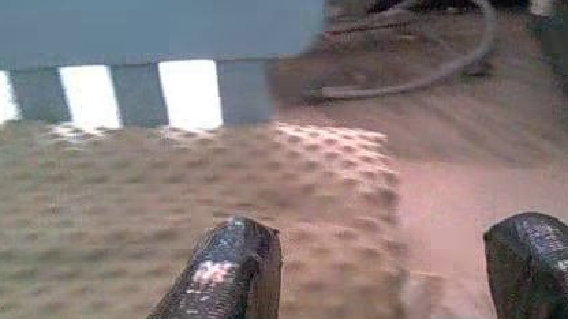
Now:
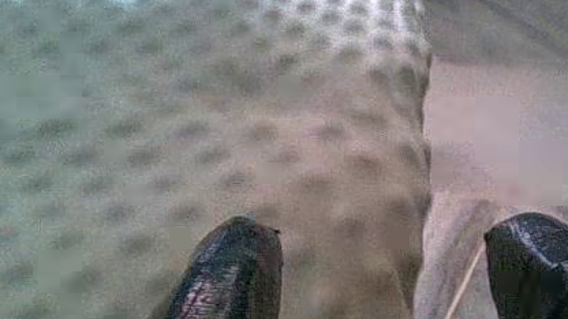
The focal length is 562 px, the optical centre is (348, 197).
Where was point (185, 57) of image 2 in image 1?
[240, 184]
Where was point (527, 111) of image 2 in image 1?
[467, 201]
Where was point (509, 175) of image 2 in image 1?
[454, 255]
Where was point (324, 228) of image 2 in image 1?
[348, 292]
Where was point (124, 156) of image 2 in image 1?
hidden
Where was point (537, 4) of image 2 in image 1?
[472, 110]
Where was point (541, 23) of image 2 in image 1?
[475, 127]
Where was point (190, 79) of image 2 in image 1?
[247, 200]
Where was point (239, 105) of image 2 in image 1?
[284, 218]
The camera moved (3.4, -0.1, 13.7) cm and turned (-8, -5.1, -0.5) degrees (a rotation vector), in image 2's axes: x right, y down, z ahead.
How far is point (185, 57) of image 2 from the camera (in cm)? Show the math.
Match in image 1: (240, 184)
Lens distortion: small
Corrected for the turn = (240, 184) rotated by (8, 5.1, 0.5) degrees = (291, 105)
Disparity in x = 291 − 185 = 106 px
Pixels from centre = 291 − 348 = -57 px
Depth = (focal length × move right − pixels from centre × move ahead) / disparity = (562 × 3.4 − (-57) × 13.7) / 106 = (1910.8 − (-780.9)) / 106 = 2691.7 / 106 = 25.4 cm
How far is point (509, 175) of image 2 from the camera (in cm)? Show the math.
Match in image 1: (454, 255)
Lens distortion: small
Corrected for the turn = (454, 255) rotated by (8, 5.1, 0.5) degrees = (506, 178)
Disparity in x = 506 − 509 = -3 px, too small to triangulate
Depth by eye ≈ 80.0 cm
